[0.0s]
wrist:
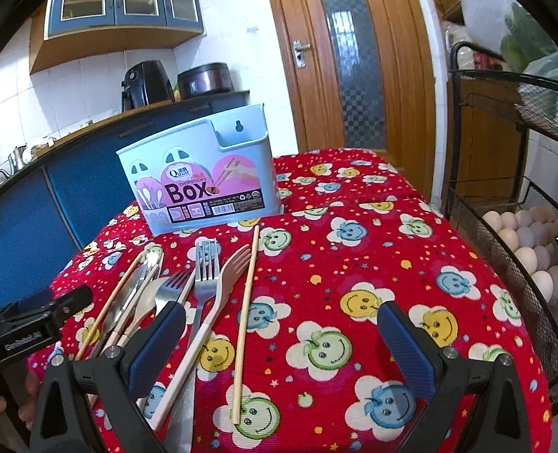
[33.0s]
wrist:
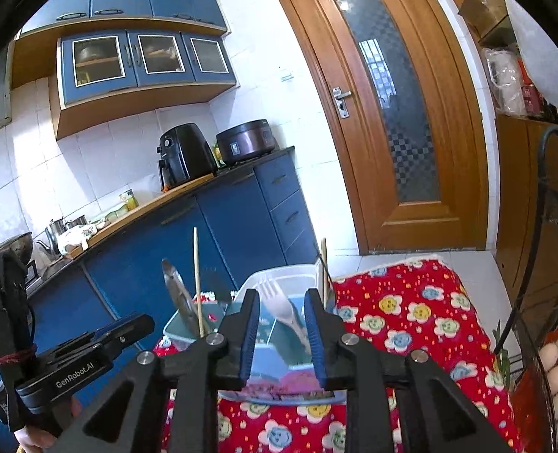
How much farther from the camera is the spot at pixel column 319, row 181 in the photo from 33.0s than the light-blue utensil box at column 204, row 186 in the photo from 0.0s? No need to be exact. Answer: 1.17m
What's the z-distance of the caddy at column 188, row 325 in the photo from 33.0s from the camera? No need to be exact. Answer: about 0.26m
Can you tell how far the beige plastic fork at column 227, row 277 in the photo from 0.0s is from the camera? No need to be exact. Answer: about 0.18m
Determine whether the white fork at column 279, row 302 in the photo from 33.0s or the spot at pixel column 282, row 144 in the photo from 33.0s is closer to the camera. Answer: the white fork at column 279, row 302 in the photo from 33.0s
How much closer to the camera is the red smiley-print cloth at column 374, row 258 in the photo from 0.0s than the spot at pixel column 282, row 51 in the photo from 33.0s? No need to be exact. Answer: 0.92m
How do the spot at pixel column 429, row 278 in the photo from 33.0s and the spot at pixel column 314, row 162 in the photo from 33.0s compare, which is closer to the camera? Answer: the spot at pixel column 429, row 278 in the photo from 33.0s
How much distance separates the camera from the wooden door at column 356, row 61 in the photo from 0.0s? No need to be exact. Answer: about 1.02m
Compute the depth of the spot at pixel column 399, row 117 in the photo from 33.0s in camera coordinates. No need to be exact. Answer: about 1.01m
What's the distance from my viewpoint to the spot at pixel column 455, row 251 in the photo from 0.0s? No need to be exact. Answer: about 0.16m
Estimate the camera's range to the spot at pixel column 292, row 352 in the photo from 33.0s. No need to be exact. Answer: about 0.23m
